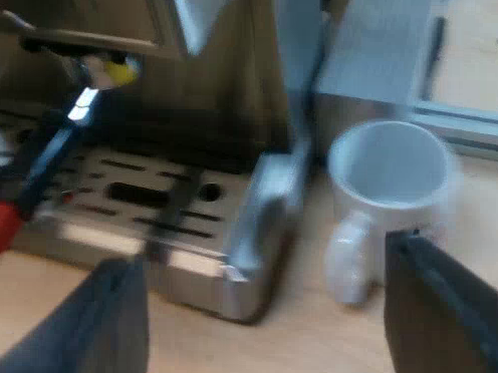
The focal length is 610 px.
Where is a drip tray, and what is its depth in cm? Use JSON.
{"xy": [159, 202], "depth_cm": 47.8}
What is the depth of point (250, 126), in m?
0.491
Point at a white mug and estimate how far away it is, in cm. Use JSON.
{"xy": [385, 192], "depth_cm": 48.5}
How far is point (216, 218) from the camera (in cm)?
45.1
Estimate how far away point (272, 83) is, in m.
0.453
